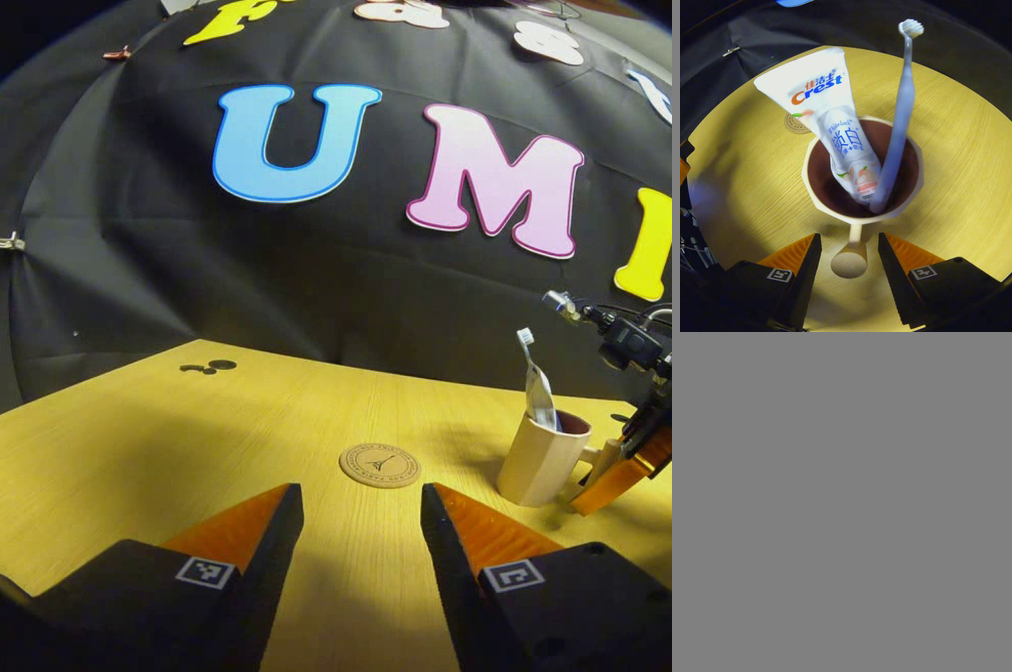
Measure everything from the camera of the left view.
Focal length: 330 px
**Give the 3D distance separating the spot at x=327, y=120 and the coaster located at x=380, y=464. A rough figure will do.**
around 64 centimeters

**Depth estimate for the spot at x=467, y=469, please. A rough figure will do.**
around 33 centimeters

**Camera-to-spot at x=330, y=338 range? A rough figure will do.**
around 69 centimeters

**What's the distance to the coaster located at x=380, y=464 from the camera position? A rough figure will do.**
around 33 centimeters

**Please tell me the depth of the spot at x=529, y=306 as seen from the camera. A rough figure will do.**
around 59 centimeters

